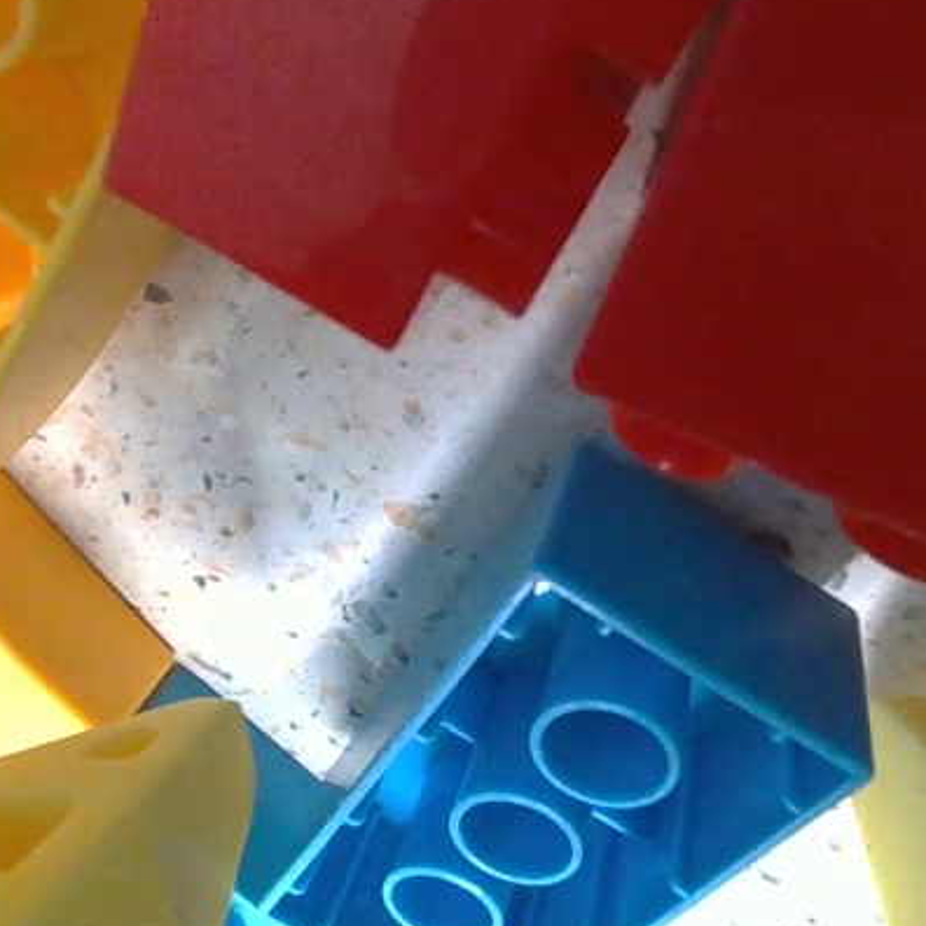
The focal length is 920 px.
the upturned blue lego at 604,770 L-R distance from jaws = right: 0.4 cm
